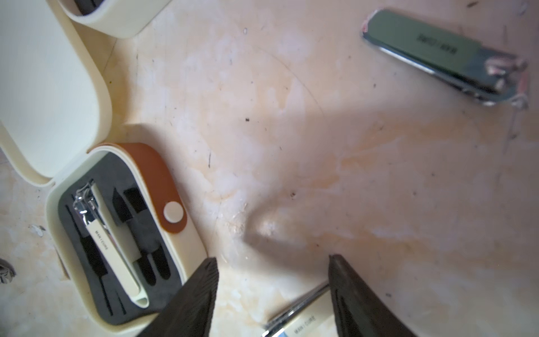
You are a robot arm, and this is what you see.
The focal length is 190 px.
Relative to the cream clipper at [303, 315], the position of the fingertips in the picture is higher.
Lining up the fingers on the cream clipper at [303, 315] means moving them 2 centimeters to the right and 3 centimeters down.
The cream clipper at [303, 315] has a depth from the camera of 11 centimeters.
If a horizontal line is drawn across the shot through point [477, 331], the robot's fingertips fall above it.
